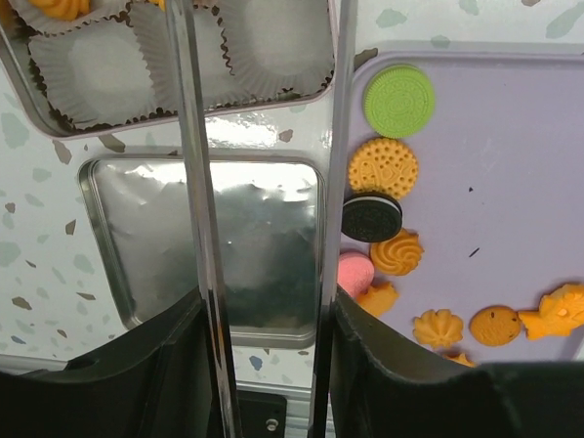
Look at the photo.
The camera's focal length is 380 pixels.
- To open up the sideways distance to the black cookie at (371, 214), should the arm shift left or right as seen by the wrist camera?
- left
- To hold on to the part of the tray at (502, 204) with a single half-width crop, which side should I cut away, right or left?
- left
